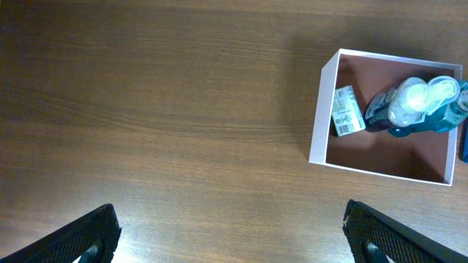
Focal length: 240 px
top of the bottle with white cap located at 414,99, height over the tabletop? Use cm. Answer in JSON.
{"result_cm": 16.9}

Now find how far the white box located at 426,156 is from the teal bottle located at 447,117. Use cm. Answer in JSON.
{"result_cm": 11.4}

